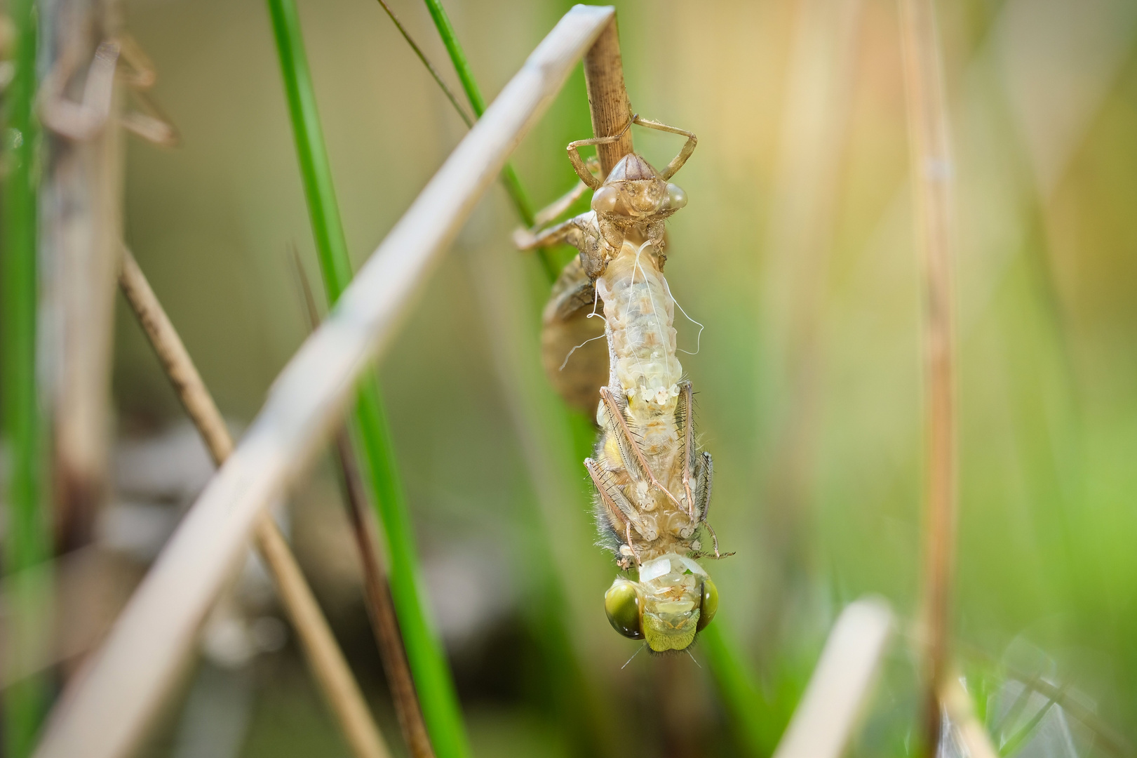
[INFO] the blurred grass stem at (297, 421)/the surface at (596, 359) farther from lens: the surface at (596, 359)
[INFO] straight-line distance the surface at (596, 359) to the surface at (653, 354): 1.7 cm
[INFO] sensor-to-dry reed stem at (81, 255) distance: 6.3 cm
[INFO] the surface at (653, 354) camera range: 6.6 cm
